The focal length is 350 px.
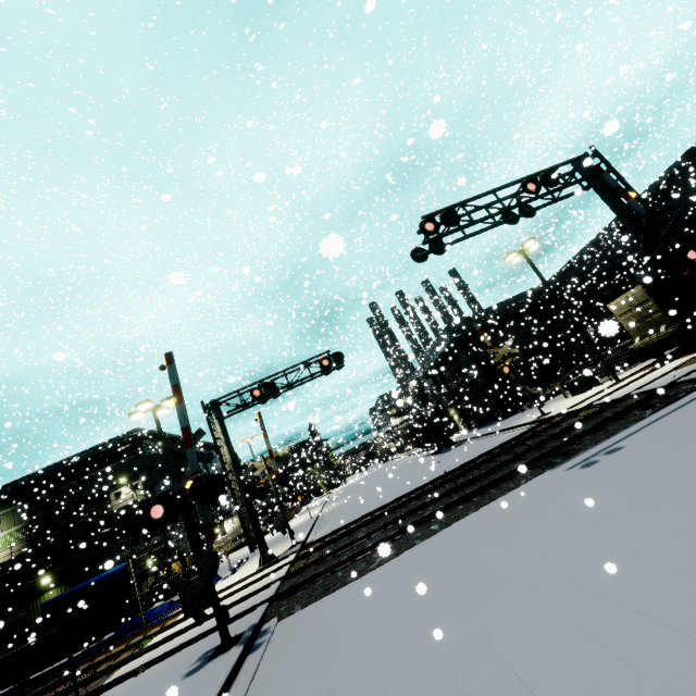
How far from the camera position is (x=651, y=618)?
3447 mm

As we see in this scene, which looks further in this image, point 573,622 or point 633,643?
point 573,622

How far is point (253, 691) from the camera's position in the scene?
595 cm

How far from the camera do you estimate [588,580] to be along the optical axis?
4496 mm

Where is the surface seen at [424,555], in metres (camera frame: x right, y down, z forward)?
(1.85, 5.00, 8.40)

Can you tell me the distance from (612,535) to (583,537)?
476mm

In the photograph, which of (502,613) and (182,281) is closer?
(182,281)

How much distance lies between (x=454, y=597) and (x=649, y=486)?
402 cm

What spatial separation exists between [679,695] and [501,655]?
5.68ft

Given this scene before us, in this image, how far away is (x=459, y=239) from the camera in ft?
42.1

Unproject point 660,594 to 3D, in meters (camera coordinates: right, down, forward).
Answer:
(3.32, 2.62, 3.70)

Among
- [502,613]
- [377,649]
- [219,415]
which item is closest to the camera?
[502,613]

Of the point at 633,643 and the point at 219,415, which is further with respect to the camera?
the point at 219,415

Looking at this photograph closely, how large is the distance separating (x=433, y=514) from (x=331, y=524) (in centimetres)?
1365

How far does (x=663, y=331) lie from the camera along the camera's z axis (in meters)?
18.1

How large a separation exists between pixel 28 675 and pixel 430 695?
1169 inches

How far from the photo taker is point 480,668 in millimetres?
3906

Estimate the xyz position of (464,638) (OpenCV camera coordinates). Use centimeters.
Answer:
(153, 380, 455)

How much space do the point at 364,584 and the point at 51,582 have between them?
91.5 ft

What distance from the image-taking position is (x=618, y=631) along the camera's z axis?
350 centimetres

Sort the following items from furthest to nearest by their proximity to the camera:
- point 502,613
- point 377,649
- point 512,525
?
point 512,525 → point 377,649 → point 502,613

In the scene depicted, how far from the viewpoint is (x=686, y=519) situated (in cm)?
475

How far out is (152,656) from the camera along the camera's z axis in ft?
34.2
